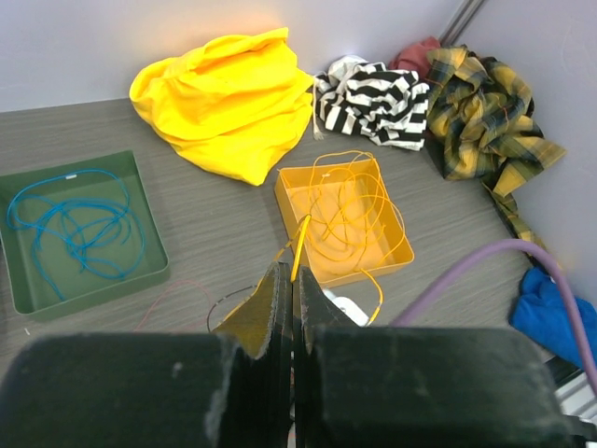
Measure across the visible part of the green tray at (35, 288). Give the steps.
Actual span ≈ 20.5 cm
Edge pixels: (67, 164), (95, 304)
Apparent span = √((95 − 67)² + (304 − 164)²) = 143 px
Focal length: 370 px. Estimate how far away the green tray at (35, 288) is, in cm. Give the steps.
Distance from the camera = focal length × actual span / apparent span = 370 × 20.5 / 143 = 53.0 cm
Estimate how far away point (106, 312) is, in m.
0.504
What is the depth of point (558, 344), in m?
0.637
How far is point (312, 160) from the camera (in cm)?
70.6
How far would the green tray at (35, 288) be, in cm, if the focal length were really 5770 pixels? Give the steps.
Distance from the camera = focal length × actual span / apparent span = 5770 × 20.5 / 143 = 827.2 cm
